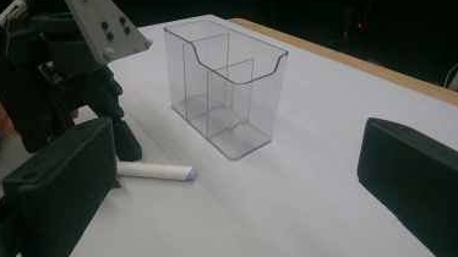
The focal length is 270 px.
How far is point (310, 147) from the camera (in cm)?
28.7
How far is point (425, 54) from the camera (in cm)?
154.8
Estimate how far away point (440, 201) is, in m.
0.064
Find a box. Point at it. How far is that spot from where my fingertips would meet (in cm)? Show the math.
Where the fingertips would meet: pixel (227, 125), depth ~ 11.2 cm
Box: pixel (210, 49), depth ~ 28.7 cm
Forward = object depth - fingertip depth = 28.7 - 11.2 = 17.5 cm
Right of the fingertips ~ -0.5 cm
Down from the fingertips ~ -7.2 cm
Total distance = sqrt(forward**2 + right**2 + down**2) = sqrt(17.5**2 + (-0.5)**2 + (-7.2)**2) = 18.9 cm
